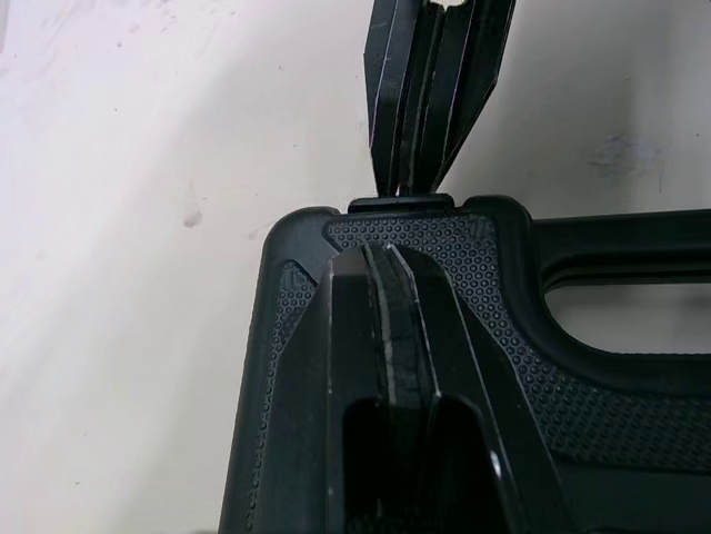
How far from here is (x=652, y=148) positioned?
155 mm

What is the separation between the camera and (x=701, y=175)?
146 mm

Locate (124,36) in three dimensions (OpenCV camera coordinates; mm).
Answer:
(-157, -155, 294)

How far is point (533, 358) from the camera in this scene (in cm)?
8.2

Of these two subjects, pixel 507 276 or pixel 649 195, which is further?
pixel 649 195

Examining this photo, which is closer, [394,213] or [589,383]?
[589,383]

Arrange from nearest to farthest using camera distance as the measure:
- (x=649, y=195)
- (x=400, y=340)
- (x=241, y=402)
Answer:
(x=400, y=340) → (x=241, y=402) → (x=649, y=195)

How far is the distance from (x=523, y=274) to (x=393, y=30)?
0.068 meters

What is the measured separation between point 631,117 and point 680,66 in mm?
31

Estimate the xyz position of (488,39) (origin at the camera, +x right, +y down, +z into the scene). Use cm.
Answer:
(3.2, -5.4, 10.4)

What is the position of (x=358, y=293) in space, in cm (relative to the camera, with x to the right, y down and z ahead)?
(0.0, 0.5, 7.1)

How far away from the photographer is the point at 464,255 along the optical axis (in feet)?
0.317

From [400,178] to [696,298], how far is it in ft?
0.284

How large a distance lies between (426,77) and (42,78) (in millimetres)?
315

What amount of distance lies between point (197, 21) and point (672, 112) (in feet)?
0.873

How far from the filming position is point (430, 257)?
92mm

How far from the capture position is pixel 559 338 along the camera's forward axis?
84 millimetres

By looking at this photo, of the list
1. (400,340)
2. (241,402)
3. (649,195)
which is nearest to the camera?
(400,340)

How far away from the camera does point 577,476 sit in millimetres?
72

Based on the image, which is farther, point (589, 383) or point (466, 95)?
point (466, 95)

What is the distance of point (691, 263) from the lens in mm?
100

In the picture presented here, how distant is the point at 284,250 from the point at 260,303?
0.047 feet

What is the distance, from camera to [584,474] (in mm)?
72
